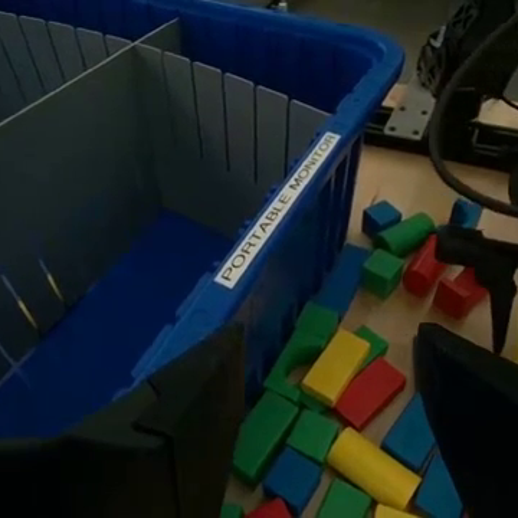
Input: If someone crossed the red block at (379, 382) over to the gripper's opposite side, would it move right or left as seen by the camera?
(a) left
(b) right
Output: (a)
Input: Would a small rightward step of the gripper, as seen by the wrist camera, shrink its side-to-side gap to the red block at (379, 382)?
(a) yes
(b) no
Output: (a)
